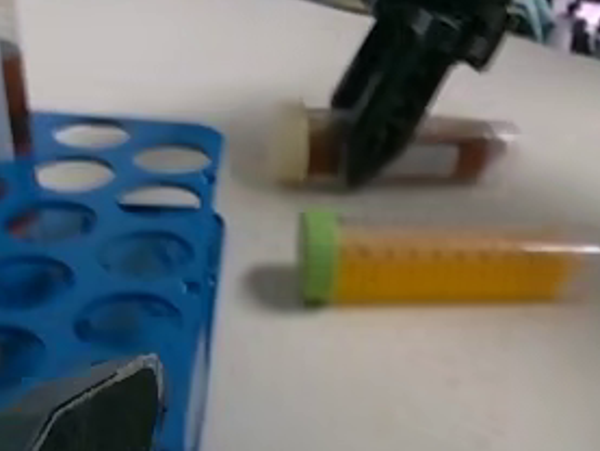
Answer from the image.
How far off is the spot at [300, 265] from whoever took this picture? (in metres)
0.316 m
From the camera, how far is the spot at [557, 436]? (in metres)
0.260 m
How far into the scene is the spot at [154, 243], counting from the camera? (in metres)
0.273 m
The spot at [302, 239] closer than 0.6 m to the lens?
Yes
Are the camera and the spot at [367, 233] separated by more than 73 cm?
No
